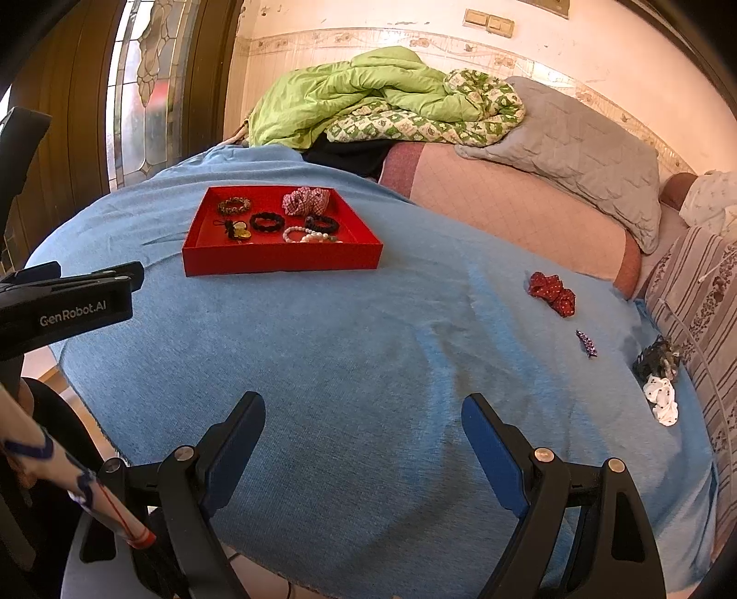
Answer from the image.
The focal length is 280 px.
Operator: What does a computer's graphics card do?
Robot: It processes and produces the images shown on the screen.
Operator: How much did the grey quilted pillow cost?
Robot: Can't tell from the photo.
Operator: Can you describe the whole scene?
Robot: A blue cloth covers a wide surface in a room, with bedding and cushions piled at the back and right. A shallow red tray holding hair ties and bracelet-like bands sits on the cloth, and a few more small items lie to the right. Black gripper parts reach in from the bottom and left edges.
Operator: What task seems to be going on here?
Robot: It looks like small hair accessories are being sorted or gathered into a container using grippers.
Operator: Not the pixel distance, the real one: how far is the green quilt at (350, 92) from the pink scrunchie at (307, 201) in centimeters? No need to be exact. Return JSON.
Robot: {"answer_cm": 52}
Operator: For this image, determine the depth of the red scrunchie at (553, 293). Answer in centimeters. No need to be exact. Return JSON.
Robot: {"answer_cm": 36}
